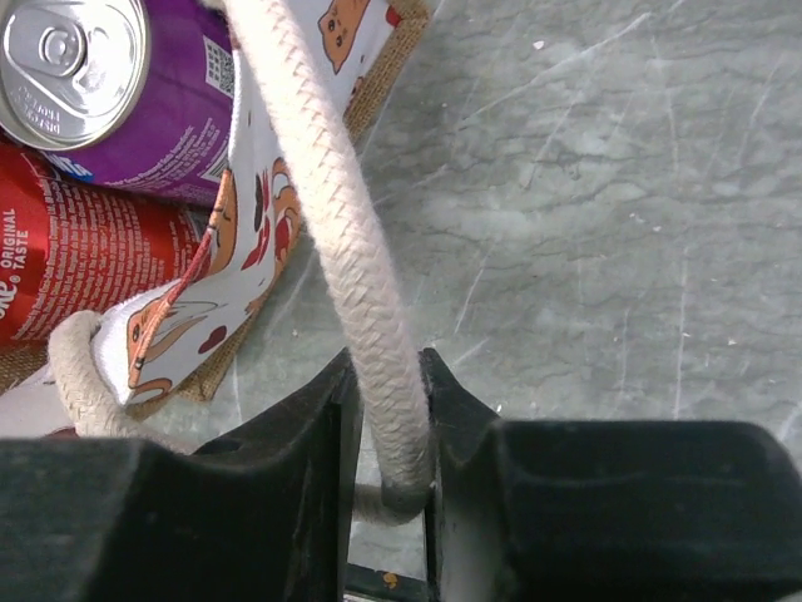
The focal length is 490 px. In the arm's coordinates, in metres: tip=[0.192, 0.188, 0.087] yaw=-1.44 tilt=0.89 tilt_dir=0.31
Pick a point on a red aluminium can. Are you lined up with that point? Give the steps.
Red aluminium can: at (69, 258)
Going straight down, the gripper lands at: (440, 331)
Offset right in the picture: about -0.091 m
Offset up in the picture: about 0.028 m
Picture right, in the arm's axes = (cos(yaw), sin(yaw)) = (cos(-1.44), sin(-1.44)) = (0.130, -0.991)
Picture up, in the arm's axes = (-sin(yaw), cos(yaw)) = (0.991, 0.130)
Move = offset right * picture right + offset up * picture up = -0.091 * (0.130, -0.991) + 0.028 * (0.991, 0.130) = (0.016, 0.094) m
New position = tip + move = (0.192, 0.188) + (0.016, 0.094) = (0.208, 0.282) m
Distance to move = sqrt(0.016^2 + 0.094^2) = 0.095 m
Lined up (within 0.02 m)? 0.095 >= 0.02, so no
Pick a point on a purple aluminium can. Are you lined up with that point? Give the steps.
Purple aluminium can: at (163, 119)
Going straight down, the gripper lands at: (440, 331)
Offset right in the picture: about -0.060 m
Offset up in the picture: about 0.066 m
Picture right, in the arm's axes = (cos(yaw), sin(yaw)) = (cos(-1.44), sin(-1.44)) = (0.130, -0.991)
Picture up, in the arm's axes = (-sin(yaw), cos(yaw)) = (0.991, 0.130)
Move = offset right * picture right + offset up * picture up = -0.060 * (0.130, -0.991) + 0.066 * (0.991, 0.130) = (0.058, 0.068) m
New position = tip + move = (0.192, 0.188) + (0.058, 0.068) = (0.250, 0.256) m
Distance to move = sqrt(0.058^2 + 0.068^2) = 0.089 m
Lined up (within 0.02 m)? 0.089 >= 0.02, so no
